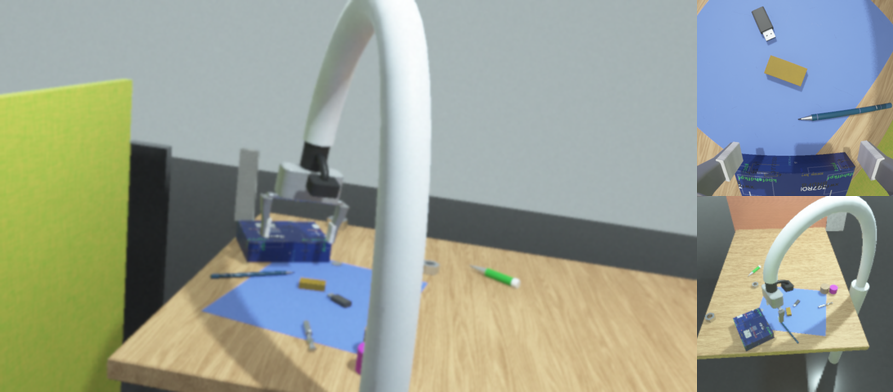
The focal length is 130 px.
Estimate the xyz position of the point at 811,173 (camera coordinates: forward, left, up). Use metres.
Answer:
(0.137, -0.019, -0.089)

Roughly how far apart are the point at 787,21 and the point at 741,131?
15.4cm

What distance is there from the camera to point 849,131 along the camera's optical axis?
0.572ft

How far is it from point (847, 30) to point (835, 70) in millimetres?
58

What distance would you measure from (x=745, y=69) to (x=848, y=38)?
138 millimetres

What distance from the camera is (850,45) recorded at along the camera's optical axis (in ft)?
0.50

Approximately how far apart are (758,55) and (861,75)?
0.440 feet

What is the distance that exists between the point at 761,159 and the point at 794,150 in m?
0.05

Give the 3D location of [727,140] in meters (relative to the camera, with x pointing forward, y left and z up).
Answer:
(0.165, 0.096, -0.061)

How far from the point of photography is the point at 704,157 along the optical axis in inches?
6.68

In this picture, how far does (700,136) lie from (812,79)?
0.19 m

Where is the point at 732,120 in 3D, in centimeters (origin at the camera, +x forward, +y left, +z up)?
(16.1, 8.4, -3.0)

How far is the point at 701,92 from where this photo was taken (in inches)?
5.96

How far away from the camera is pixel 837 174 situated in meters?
0.14

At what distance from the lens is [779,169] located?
14.2 centimetres

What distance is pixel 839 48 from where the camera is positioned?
152mm

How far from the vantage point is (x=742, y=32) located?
14.2cm

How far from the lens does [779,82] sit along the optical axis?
15.6 cm
